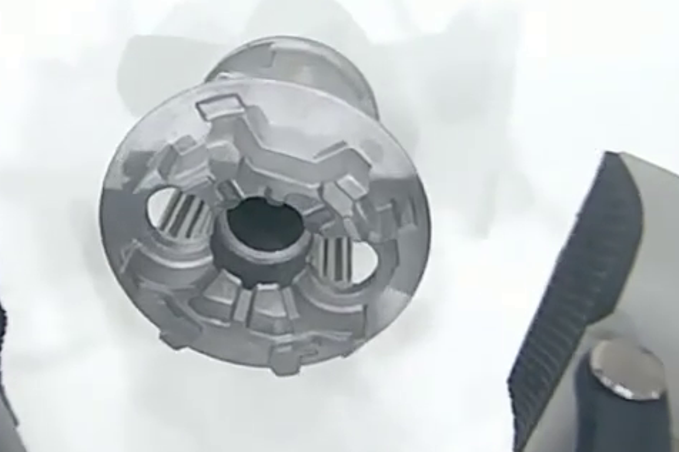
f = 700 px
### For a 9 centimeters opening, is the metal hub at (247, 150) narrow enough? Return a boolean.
True

